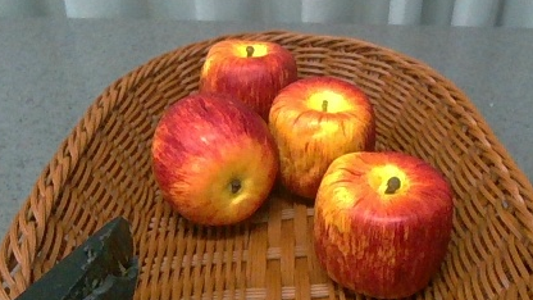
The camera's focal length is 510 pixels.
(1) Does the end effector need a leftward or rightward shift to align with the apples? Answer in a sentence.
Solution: From the hand's current position, the apples is to the right.
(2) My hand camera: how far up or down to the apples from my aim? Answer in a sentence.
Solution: Looking through the wrist camera, the vertical separation between the gripper's forward line and the apples is 0.088 meters down.
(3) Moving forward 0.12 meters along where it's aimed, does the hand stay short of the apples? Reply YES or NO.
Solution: NO
